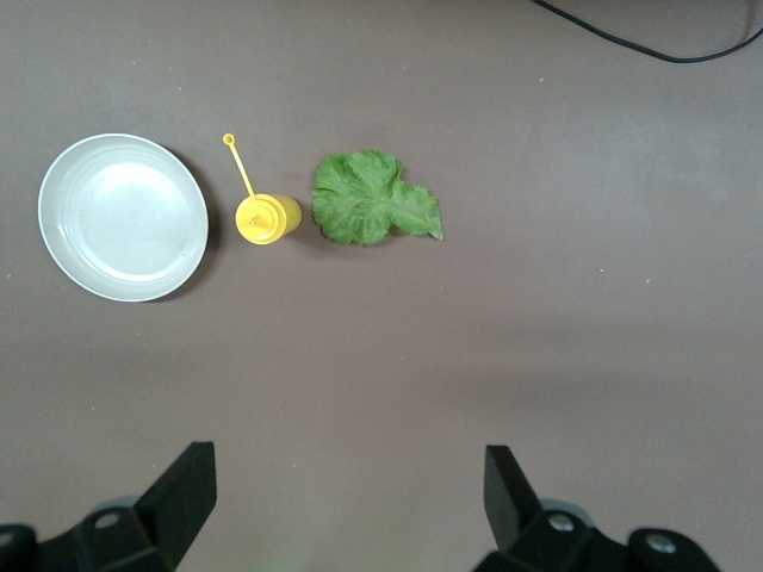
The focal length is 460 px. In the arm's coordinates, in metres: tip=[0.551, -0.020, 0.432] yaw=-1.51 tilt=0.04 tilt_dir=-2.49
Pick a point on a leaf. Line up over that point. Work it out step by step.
Leaf: pixel (361, 196)
Going straight down, the gripper lands at: (365, 284)
Error right in the image ≈ -0.002 m
Error up in the image ≈ 0.110 m
Image right, in the arm's axes = (cos(yaw), sin(yaw)) = (cos(-1.51), sin(-1.51)) = (0.061, -0.998)
Image up, in the arm's axes = (-sin(yaw), cos(yaw)) = (0.998, 0.061)
Move = error right · image right + error up · image up = -0.002 · (0.061, -0.998) + 0.110 · (0.998, 0.061) = (0.110, 0.009) m
Target = tip + move = (0.551, -0.020) + (0.110, 0.009) = (0.661, -0.011) m
Length of the move = √(0.110² + 0.009²) = 0.110 m
Lined up before the move (within 0.02 m)? 0.110 ≥ 0.02, so no
